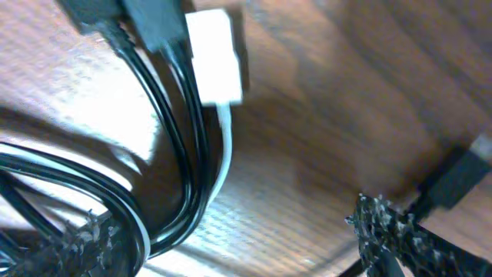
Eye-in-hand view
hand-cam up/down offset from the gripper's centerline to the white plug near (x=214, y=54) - up: 0.06 metres
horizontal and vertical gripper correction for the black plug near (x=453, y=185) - right: 0.08 metres and up: 0.02 metres
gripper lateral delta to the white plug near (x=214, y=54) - left: 0.01 metres
